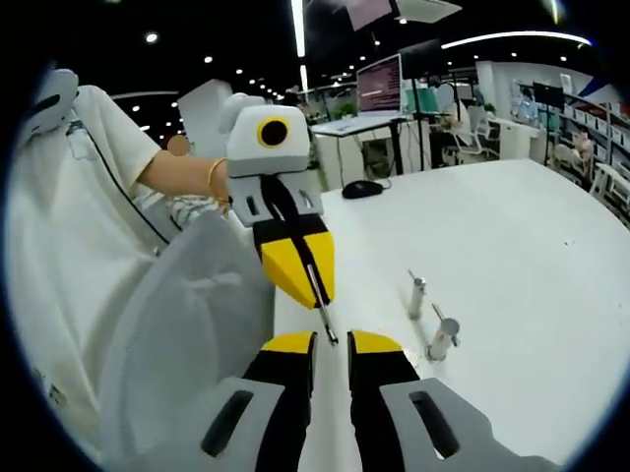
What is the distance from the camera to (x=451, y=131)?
5.688 ft

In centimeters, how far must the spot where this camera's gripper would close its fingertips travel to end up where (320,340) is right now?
12.8

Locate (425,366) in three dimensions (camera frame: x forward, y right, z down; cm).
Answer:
(17.6, 10.8, 13.5)

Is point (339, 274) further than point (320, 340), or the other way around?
point (339, 274)

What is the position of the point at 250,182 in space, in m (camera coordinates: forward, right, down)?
(0.169, -0.065, -0.051)

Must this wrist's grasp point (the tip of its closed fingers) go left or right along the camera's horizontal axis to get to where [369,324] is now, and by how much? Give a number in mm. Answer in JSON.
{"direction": "right", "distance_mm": 51}

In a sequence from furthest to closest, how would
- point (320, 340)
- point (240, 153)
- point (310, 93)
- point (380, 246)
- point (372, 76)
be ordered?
point (310, 93) > point (372, 76) > point (380, 246) > point (320, 340) > point (240, 153)

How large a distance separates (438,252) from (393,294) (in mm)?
117

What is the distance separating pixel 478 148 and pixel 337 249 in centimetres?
238.0

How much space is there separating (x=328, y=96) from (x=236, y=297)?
18.538 feet

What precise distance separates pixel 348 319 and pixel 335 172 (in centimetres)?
207.5

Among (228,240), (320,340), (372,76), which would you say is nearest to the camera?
(320,340)

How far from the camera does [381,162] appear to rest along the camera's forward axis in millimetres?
2536

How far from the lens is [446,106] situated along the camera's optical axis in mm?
1570

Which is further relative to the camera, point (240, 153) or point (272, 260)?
point (240, 153)

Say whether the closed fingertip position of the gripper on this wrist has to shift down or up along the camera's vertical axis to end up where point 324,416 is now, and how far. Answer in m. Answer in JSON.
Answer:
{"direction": "down", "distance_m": 0.117}

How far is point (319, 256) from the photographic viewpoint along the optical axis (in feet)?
0.436

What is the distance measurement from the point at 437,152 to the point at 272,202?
2.422 m

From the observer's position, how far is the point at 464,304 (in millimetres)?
221

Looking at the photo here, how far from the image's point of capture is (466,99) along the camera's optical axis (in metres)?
3.606

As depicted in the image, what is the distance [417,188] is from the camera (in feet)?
1.691

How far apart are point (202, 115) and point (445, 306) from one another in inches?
181.93

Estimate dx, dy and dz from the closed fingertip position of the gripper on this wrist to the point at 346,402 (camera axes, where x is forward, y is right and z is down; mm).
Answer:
(39, 18, 104)

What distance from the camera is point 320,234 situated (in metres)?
0.146

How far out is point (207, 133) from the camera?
3262 mm

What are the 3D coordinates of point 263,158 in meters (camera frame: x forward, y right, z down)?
(0.161, -0.052, -0.069)
